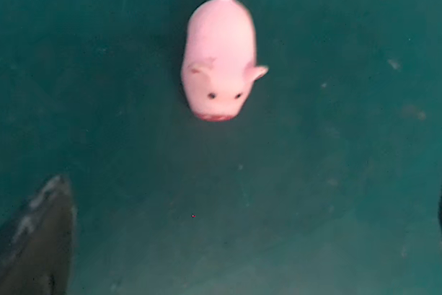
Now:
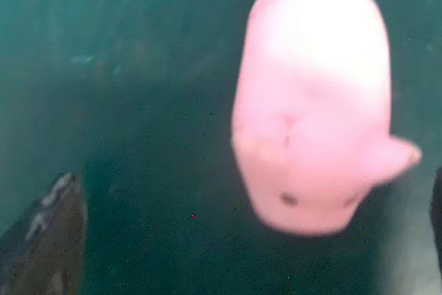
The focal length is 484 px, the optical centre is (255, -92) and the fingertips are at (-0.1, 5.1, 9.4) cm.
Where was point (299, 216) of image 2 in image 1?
[216, 104]
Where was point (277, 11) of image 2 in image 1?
[204, 14]
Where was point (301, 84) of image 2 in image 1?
[216, 44]
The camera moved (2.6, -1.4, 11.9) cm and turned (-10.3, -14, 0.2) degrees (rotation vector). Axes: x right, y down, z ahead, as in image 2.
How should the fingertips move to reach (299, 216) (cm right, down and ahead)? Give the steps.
Same point in image 1: (216, 104)
Lens distortion: small
Without the rotation = (216, 104) rotated by (10.3, 14, -0.2) degrees = (335, 10)
Shift in y = 10 - 216 = -206 px
Pixels from centre = 10 - (-92) = 102 px
Depth = (focal length · move down - pixels from centre · move ahead) / shift = (484 · (-1.4) - 102 · 11.9) / (-206) = (-677.6 - 1213.8) / (-206) = -1891.4 / (-206) = 9.2 cm
Right of the camera ≈ 0.8 cm
Down from the camera ≈ 5.4 cm
Offset = (right, down, depth) - fingertips = (0.8, 5.4, 9.2) - (-0.1, 5.1, 9.4) = (0.9, 0.3, -0.2) cm
Would the fingertips close on that exact spot? yes
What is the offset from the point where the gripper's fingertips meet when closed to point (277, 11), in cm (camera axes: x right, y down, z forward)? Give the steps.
Same point in image 1: (204, 14)
Lens distortion: small, but non-square pixels can throw off triangulation
Depth by eye ≈ 9.6 cm
Right of the camera ≈ 0.5 cm
Down from the camera ≈ 1.9 cm
Offset = (right, down, depth) - fingertips = (0.5, 1.9, 9.6) - (-0.1, 5.1, 9.4) = (0.6, -3.2, 0.2) cm
Would the fingertips close on that exact spot? no
